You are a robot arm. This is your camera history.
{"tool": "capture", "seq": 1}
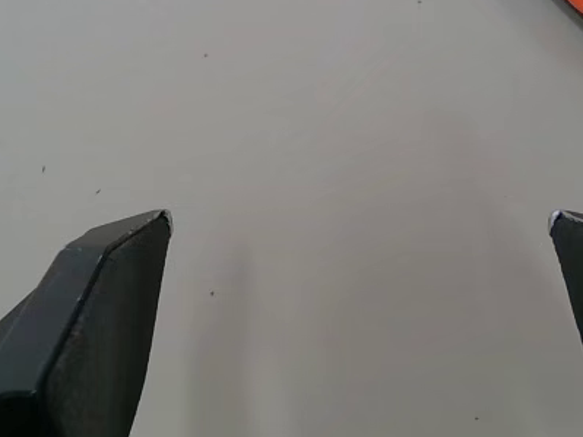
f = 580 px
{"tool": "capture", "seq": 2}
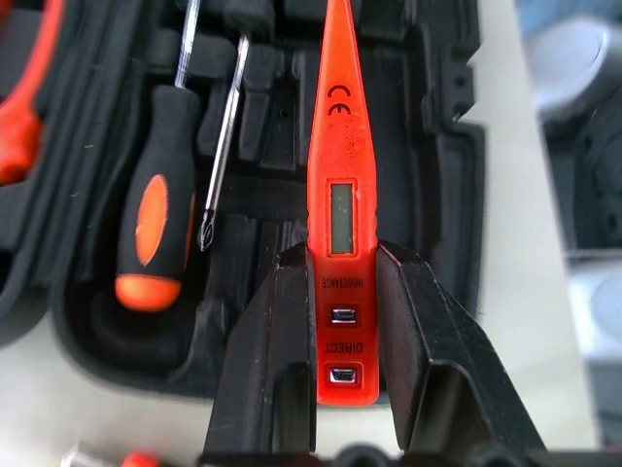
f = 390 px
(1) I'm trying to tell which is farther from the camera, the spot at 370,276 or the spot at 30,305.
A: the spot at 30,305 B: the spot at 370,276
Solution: A: the spot at 30,305
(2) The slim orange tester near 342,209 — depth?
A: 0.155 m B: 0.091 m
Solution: B: 0.091 m
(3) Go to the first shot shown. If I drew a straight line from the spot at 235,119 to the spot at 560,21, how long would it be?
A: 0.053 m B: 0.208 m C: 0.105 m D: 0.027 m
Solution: C: 0.105 m
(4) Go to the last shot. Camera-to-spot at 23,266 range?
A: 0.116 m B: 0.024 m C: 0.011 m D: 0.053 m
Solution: A: 0.116 m
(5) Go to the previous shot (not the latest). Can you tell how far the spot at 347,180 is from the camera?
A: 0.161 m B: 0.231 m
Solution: A: 0.161 m
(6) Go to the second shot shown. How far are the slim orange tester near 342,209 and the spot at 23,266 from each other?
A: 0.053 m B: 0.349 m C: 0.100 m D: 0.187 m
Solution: C: 0.100 m
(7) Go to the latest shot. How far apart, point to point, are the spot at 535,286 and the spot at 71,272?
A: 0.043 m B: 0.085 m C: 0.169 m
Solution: C: 0.169 m
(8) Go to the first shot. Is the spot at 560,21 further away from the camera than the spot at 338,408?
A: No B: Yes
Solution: B: Yes
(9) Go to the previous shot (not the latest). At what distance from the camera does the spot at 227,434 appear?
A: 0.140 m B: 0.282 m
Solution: A: 0.140 m
